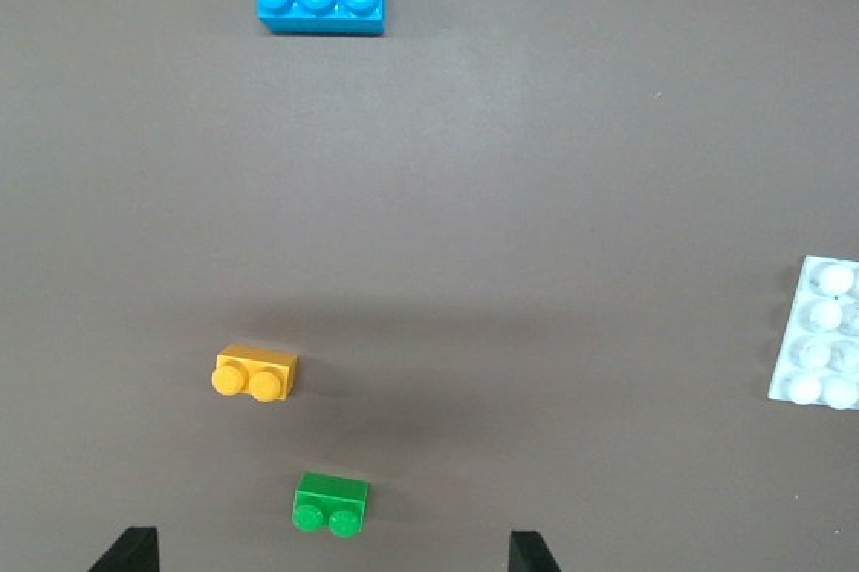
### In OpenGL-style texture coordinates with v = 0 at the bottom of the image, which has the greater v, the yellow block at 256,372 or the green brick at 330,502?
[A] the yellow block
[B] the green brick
[A] the yellow block

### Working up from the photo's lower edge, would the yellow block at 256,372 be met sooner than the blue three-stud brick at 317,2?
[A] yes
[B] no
[A] yes

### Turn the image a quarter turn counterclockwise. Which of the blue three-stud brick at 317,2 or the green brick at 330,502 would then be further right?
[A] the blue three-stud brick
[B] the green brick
[B] the green brick

